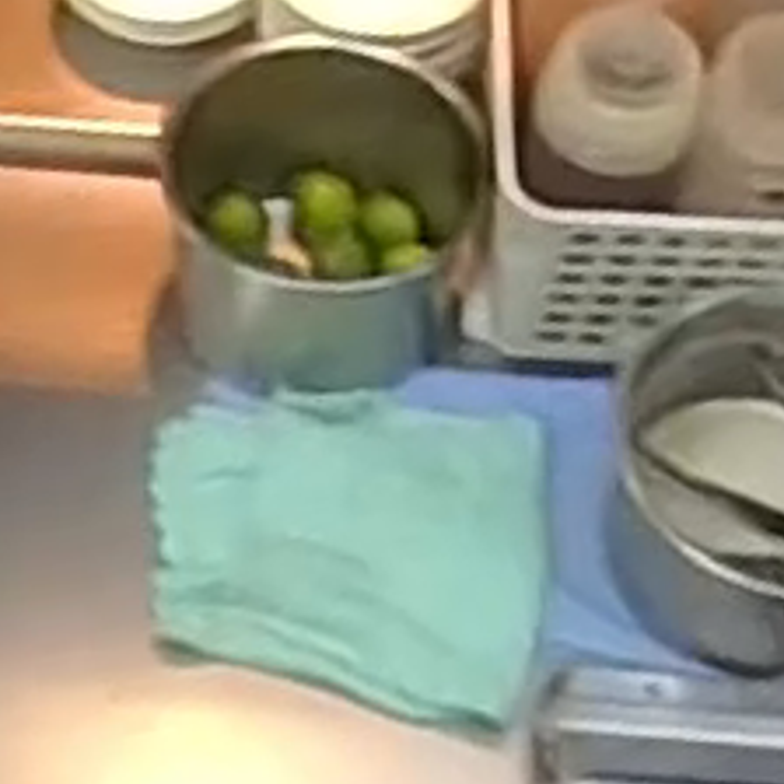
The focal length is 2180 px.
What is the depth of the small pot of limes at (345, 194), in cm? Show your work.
Opposite edges: (325, 36), (325, 394)
True span ≈ 13.2 cm
Span in the image = 394 − 36 = 358 px
Distance from the camera = focal length × true span / span in the image = 2180 × 13.2 / 358 = 80.4 cm
